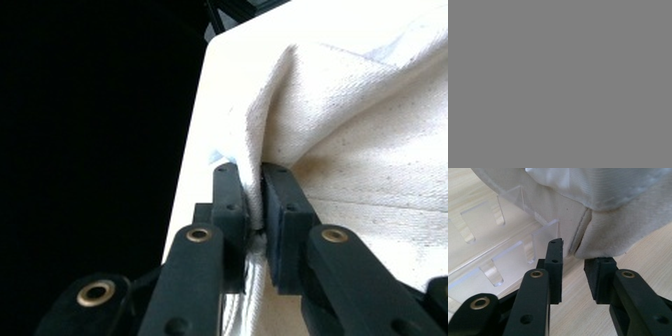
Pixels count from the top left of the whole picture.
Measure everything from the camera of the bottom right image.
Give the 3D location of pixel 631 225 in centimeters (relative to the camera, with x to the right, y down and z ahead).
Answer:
(4.0, -1.5, 8.3)

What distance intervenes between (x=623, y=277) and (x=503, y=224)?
0.16 meters

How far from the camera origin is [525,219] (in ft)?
0.69

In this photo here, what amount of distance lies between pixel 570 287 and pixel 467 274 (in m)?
0.11

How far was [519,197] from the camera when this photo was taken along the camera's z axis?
177 millimetres

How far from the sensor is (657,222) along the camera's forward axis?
0.255ft

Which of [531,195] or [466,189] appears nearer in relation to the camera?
[531,195]

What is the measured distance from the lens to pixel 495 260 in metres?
0.12

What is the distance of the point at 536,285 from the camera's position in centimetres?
6.8

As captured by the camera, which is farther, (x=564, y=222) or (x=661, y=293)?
(x=661, y=293)

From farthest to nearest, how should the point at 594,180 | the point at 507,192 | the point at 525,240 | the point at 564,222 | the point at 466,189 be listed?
the point at 466,189 → the point at 525,240 → the point at 507,192 → the point at 564,222 → the point at 594,180

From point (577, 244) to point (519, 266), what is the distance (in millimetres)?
76

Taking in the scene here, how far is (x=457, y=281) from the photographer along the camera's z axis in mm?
112

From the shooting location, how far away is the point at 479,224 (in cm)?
16.5

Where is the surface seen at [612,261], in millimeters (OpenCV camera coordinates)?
(30, 5, 86)

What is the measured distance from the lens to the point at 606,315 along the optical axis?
16.6 cm

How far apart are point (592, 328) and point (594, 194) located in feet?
0.45
